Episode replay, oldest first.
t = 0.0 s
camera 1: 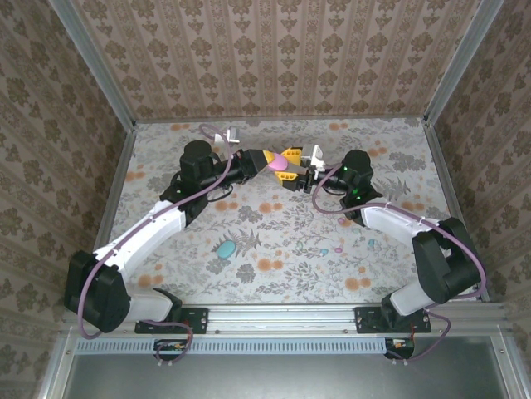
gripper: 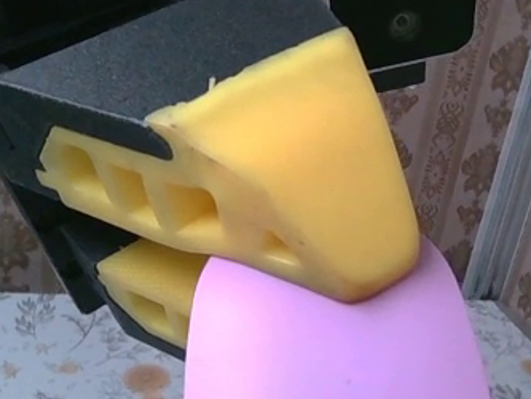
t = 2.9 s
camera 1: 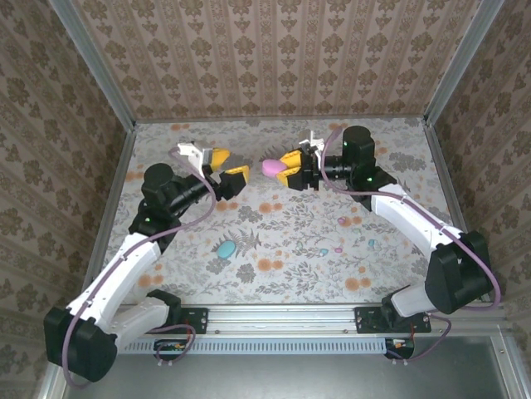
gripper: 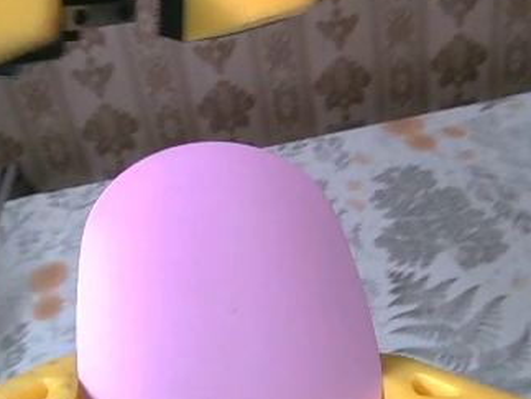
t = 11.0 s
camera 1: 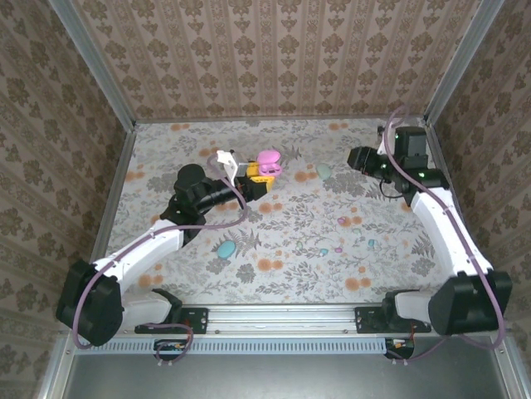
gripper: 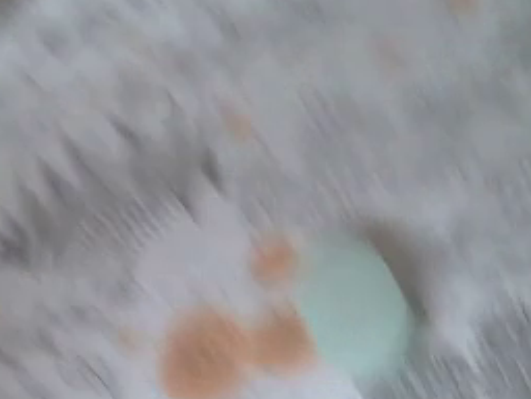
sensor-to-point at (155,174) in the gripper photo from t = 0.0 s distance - 93 millimetres
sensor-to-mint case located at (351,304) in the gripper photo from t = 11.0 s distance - 328 millimetres
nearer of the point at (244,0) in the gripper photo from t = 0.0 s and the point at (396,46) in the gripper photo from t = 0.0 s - the point at (244,0) in the gripper photo from t = 0.0 s
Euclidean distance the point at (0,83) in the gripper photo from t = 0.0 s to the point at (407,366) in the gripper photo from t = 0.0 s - 74 millimetres
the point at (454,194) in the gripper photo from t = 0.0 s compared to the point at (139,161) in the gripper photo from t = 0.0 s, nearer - the point at (139,161) in the gripper photo from t = 0.0 s
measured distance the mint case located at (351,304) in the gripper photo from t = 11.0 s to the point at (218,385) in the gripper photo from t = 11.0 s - 78 millimetres
